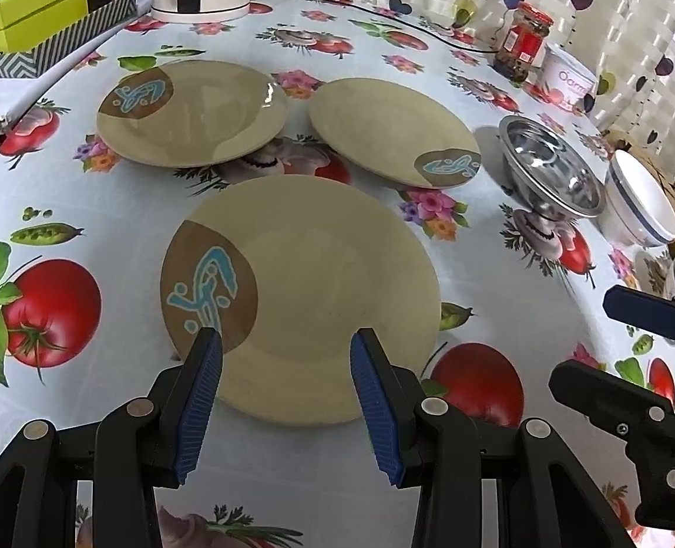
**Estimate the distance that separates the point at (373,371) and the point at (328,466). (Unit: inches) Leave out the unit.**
3.2

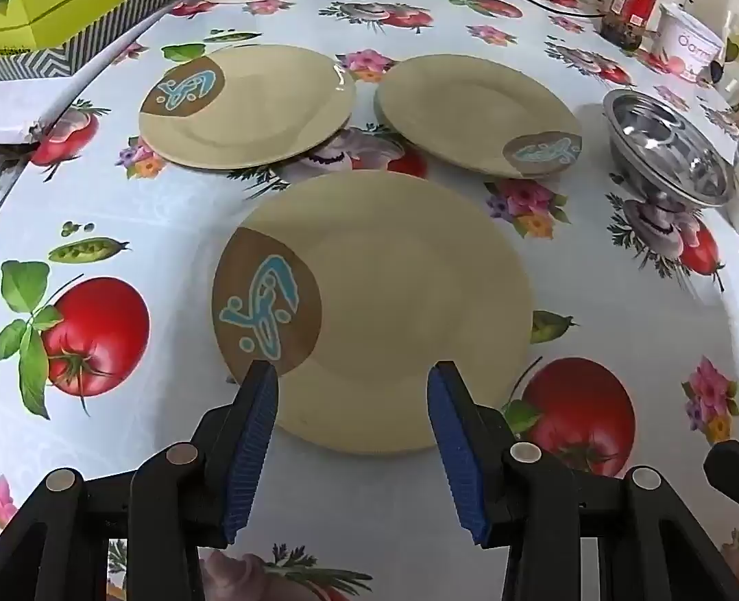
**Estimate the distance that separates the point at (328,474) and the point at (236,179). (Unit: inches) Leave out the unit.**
6.8

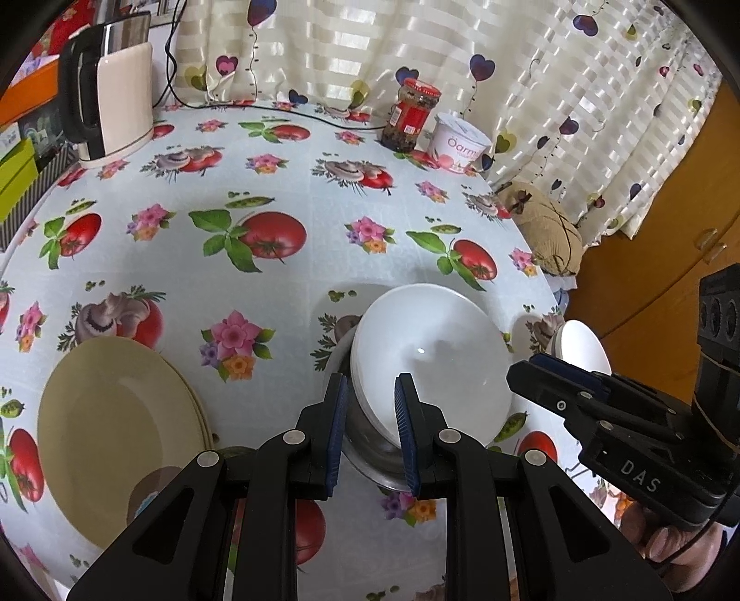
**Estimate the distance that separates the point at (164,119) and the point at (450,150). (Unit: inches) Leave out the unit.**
21.3

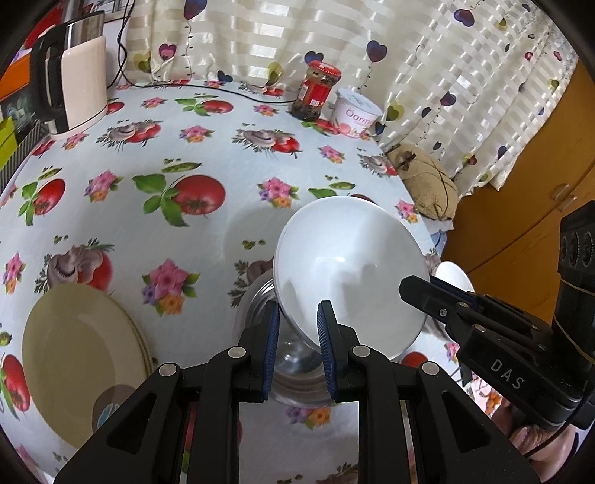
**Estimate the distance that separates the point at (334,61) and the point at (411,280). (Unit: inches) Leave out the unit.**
22.1

